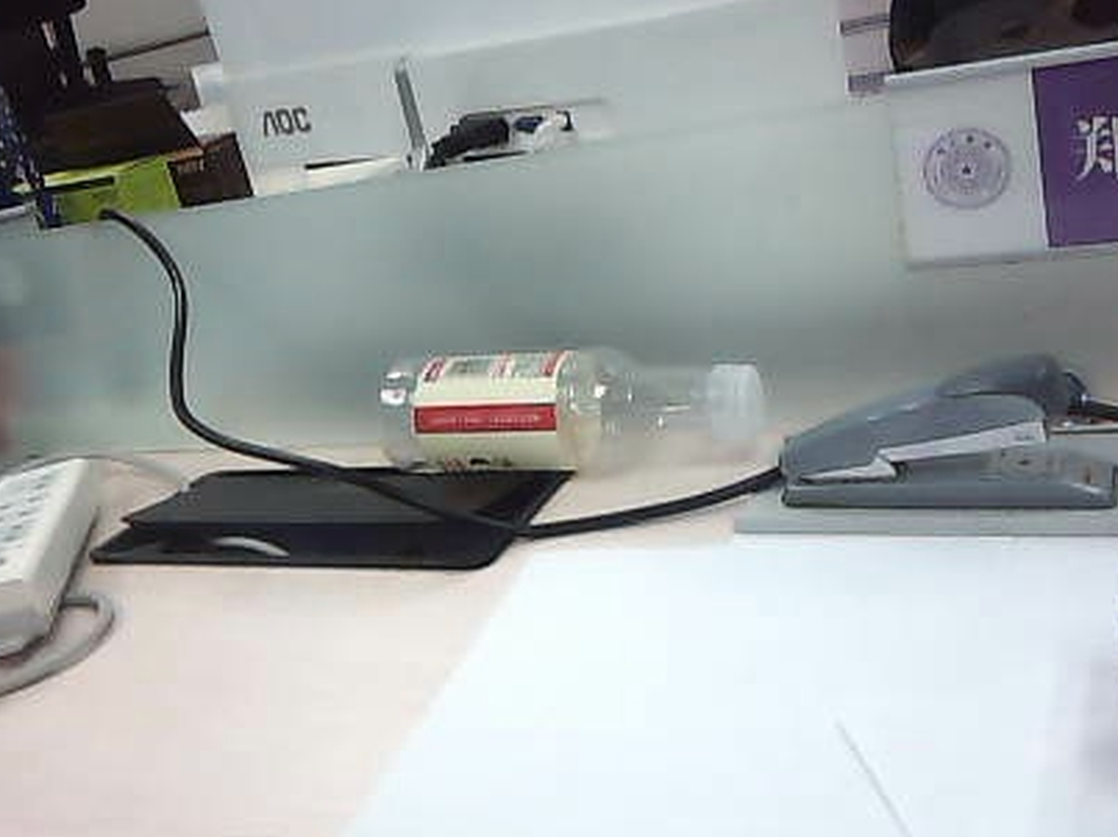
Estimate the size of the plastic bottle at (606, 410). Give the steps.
Real size ≈ 20.5 cm
Edges: (382, 410), (763, 410)
Size in the image = 763 - 382 = 381 px
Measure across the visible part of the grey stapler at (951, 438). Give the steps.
Real size ≈ 5.5 cm
Edges: (951, 376), (951, 507)
Size in the image = 507 - 376 = 131 px
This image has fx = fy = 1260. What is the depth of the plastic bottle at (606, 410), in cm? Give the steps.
Depth = focal length × real size / size in the image = 1260 × 20.5 / 381 = 67.8 cm
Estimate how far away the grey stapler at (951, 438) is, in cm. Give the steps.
Depth = focal length × real size / size in the image = 1260 × 5.5 / 131 = 52.9 cm
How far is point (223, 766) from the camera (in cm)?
49.5
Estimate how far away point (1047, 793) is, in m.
0.373
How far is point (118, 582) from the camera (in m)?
0.687
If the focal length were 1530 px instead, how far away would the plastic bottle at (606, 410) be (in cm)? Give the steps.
Depth = focal length × real size / size in the image = 1530 × 20.5 / 381 = 82.3 cm
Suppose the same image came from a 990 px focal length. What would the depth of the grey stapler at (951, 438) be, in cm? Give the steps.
Depth = focal length × real size / size in the image = 990 × 5.5 / 131 = 41.6 cm
